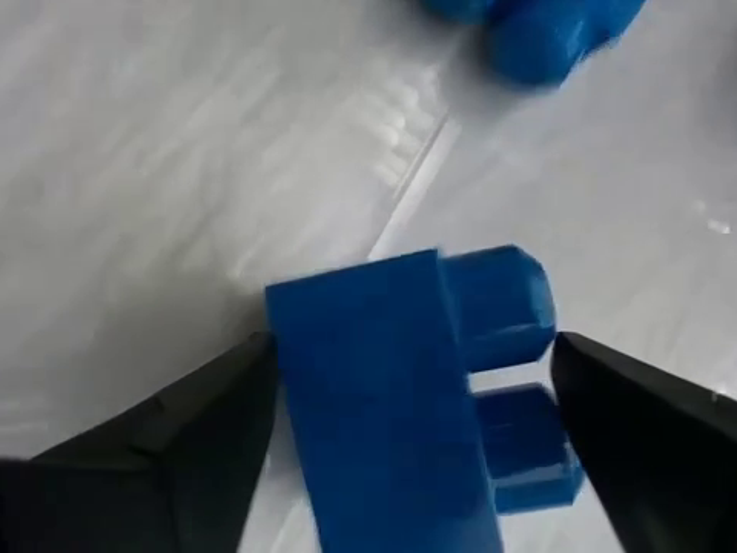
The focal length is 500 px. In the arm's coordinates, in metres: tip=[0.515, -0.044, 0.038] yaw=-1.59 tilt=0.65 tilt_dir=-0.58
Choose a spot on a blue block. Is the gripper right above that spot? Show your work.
Blue block: at (401, 390)
Spot straight below the gripper: (410, 361)
Gap right in the image ≈ -0.005 m
Gap up in the image ≈ -0.006 m
Image right, in the arm's axes = (cos(yaw), sin(yaw)) = (cos(-1.59), sin(-1.59)) = (-0.019, -1.000)
Image up, in the arm's axes = (-sin(yaw), cos(yaw)) = (1.000, -0.019)
Move = gap right · image right + gap up · image up = -0.005 · (-0.019, -1.000) + (-0.006) · (1.000, -0.019) = (-0.006, 0.005) m
Target = tip + move = (0.515, -0.044) + (-0.006, 0.005) = (0.509, -0.039) m
Length of the move = √((-0.006)² + 0.005²) = 0.008 m
Lined up (within 0.02 m)? 0.008 < 0.02, so yes
